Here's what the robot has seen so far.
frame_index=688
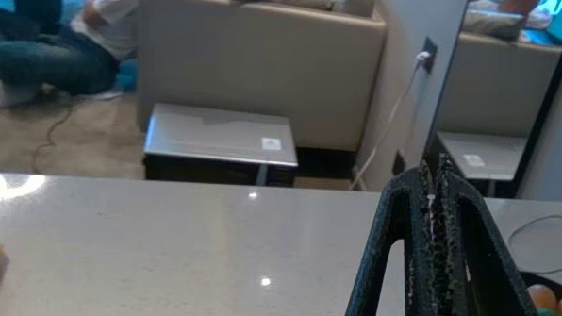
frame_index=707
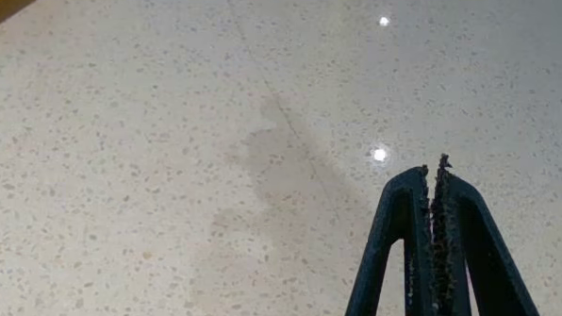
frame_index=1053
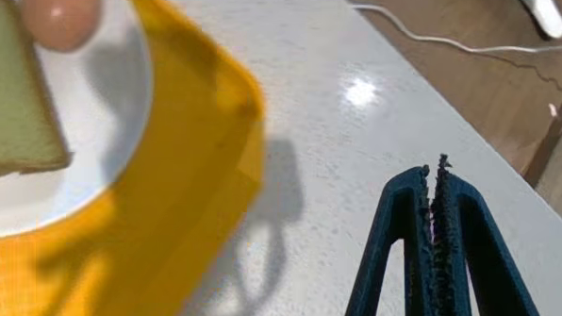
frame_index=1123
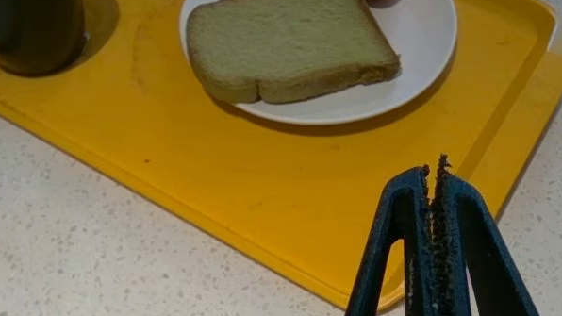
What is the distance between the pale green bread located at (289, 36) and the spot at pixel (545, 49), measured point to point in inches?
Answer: 7.3 inches
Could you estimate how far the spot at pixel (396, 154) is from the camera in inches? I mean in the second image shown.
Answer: 16.3 inches
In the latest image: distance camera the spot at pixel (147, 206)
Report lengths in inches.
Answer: 16.0 inches
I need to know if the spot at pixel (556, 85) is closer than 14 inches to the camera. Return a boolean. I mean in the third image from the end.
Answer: false
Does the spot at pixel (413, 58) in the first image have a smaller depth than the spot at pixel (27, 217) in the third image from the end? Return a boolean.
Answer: false
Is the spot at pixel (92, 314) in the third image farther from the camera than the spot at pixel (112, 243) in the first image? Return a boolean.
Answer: false
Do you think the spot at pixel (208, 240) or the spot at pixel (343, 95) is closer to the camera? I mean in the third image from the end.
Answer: the spot at pixel (208, 240)
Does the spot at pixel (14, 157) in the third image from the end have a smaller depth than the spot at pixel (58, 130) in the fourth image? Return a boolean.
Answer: true
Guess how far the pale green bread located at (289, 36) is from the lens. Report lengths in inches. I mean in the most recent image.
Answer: 17.6 inches
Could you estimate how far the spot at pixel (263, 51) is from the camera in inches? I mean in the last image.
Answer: 17.2 inches
